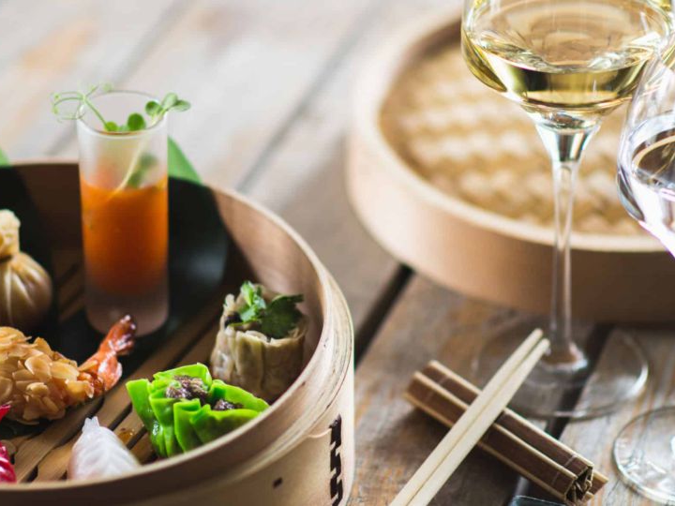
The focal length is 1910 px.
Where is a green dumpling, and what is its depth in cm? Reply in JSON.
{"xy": [189, 408], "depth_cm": 74.8}
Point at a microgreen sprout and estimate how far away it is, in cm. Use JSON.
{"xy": [115, 127], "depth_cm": 82.3}
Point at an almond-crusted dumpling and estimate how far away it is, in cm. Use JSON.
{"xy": [26, 369], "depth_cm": 78.8}
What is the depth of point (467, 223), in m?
0.92
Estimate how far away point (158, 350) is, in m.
0.84
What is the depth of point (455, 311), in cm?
94.8
